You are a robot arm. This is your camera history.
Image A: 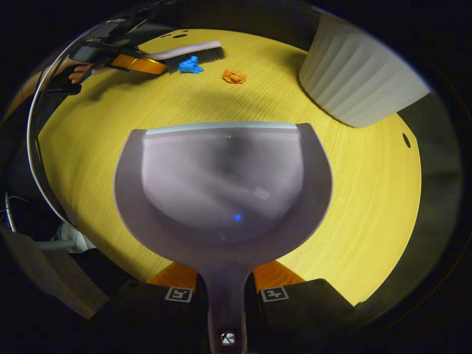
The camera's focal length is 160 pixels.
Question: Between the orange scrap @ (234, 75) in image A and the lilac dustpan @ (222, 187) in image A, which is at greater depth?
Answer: The orange scrap.

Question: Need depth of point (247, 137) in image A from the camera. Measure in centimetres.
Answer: 16.8 cm.

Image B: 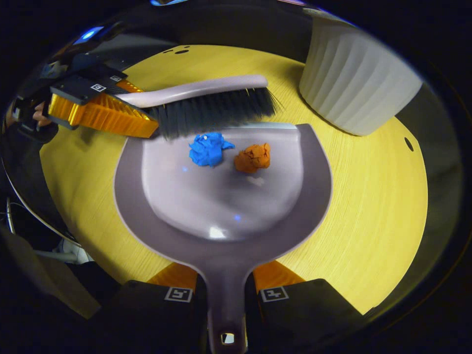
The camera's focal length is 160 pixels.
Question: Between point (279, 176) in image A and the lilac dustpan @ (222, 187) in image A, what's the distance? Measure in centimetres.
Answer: 6.3 cm.

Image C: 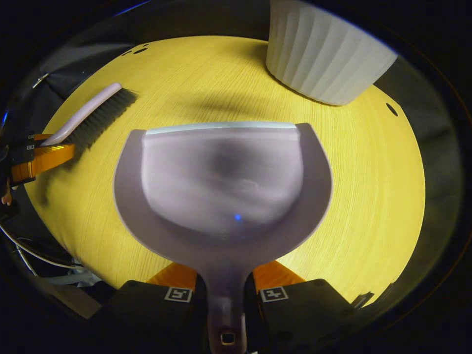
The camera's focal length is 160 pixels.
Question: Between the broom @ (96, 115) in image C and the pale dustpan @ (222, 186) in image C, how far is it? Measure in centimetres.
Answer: 24.1 cm.

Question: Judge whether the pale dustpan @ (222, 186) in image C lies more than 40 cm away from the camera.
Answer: No.

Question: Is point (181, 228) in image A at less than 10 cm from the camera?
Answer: No.

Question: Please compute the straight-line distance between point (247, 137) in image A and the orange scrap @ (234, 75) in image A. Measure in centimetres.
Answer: 14.7 cm.

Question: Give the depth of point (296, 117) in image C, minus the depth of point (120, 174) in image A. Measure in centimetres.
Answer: 7.0 cm.

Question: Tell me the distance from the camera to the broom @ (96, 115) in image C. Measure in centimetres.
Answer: 15.9 cm.

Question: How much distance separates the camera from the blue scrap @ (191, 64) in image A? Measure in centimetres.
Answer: 21.4 cm.

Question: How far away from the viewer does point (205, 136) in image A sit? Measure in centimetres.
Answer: 16.6 cm.

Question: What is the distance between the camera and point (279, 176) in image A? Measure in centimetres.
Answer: 16.5 cm.

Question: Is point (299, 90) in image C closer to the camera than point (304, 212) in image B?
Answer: No.

